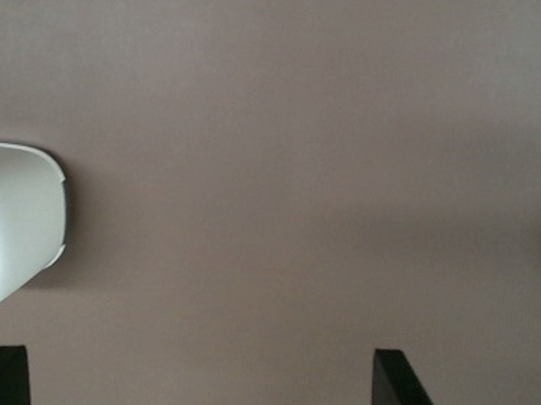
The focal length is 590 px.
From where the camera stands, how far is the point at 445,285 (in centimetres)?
63.2

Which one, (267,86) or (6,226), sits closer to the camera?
(6,226)

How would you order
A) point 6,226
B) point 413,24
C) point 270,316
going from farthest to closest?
point 270,316
point 413,24
point 6,226

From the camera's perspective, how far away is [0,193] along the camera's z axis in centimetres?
47.4

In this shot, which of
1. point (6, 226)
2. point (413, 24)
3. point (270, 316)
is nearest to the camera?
point (6, 226)

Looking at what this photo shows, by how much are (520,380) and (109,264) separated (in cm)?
46.0

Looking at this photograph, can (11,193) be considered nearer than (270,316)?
Yes

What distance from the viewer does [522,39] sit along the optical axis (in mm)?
577

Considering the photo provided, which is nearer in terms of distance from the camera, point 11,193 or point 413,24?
point 11,193

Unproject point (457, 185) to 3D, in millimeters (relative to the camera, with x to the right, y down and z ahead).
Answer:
(191, -18, 609)

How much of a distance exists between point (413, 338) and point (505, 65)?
0.979 ft

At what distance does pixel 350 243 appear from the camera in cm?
62.3

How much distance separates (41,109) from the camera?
59.7 centimetres

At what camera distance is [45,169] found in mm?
575

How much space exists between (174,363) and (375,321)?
226 millimetres

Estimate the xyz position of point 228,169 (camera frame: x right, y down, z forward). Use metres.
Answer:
(-0.044, -0.035, 0.608)

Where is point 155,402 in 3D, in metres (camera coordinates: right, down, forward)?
(-0.130, 0.225, 0.667)

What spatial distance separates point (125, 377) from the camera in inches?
26.02

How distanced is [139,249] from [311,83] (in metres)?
0.253

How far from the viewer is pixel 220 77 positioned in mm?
588

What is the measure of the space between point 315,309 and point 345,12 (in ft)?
1.020

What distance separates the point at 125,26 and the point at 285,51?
16.5 cm

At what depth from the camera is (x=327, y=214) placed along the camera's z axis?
617 millimetres
